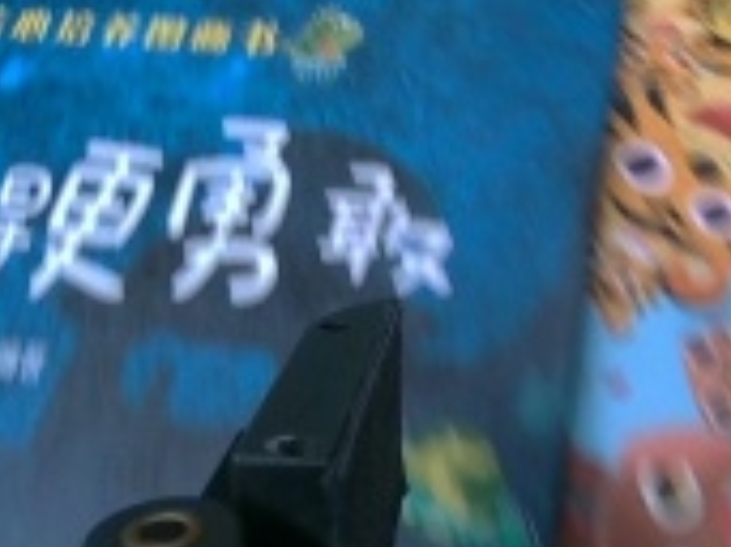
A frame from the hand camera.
[request] How far does the camera sit from pixel [194, 544]? Use a full sentence.
[reply] The photo places pixel [194, 544] at a depth of 6.5 cm.
[request] How far does the camera sit from pixel [570, 70]? Use a full sentence.
[reply] The photo places pixel [570, 70] at a depth of 16.3 cm.
[request] How far does the camera sit from pixel [408, 14]? Use a full sentence.
[reply] The photo places pixel [408, 14] at a depth of 17.6 cm.
[request] How far does the camera sit from pixel [527, 202]? Use a full sentence.
[reply] The photo places pixel [527, 202] at a depth of 15.1 cm.
[request] How far does the camera sit from pixel [126, 446]? Use a full sentence.
[reply] The photo places pixel [126, 446] at a depth of 14.3 cm.
[request] How far does the camera sit from pixel [647, 224]? Use a full sentence.
[reply] The photo places pixel [647, 224] at a depth of 14.9 cm.
[request] Estimate the true distance between pixel [104, 211] and pixel [408, 14]. Use a full sentence.
[reply] The distance separating pixel [104, 211] and pixel [408, 14] is roughly 6.5 cm.
